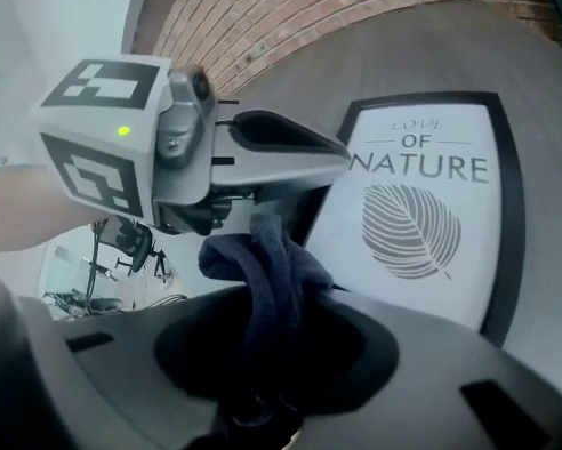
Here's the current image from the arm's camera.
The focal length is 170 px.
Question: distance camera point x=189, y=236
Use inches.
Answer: Close to 11.8 inches.

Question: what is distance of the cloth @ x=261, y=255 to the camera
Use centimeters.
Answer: It's roughly 9.0 centimeters from the lens.

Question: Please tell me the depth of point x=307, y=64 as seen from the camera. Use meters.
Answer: It's 0.331 meters away.

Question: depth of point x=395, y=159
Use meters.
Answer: The camera is 0.119 meters from point x=395, y=159.

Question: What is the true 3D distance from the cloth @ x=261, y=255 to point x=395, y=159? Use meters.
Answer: My estimate is 0.128 meters.

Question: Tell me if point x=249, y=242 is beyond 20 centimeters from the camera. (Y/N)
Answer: N.

